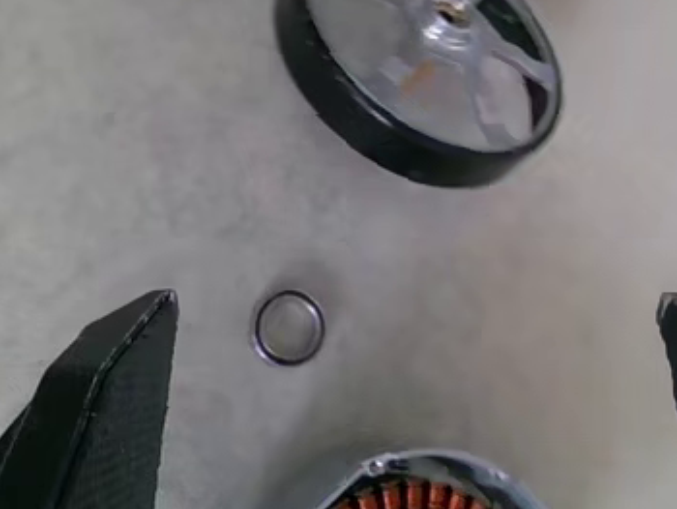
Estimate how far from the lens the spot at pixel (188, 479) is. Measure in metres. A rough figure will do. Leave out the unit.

0.17

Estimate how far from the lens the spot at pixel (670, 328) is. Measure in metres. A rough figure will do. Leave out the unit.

0.10

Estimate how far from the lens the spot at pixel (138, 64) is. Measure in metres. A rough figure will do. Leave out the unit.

0.18

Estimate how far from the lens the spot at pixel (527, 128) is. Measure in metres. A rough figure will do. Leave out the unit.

0.19

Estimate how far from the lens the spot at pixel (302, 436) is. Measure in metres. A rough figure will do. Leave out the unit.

0.18

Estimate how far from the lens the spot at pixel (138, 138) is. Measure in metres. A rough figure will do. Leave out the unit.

0.18

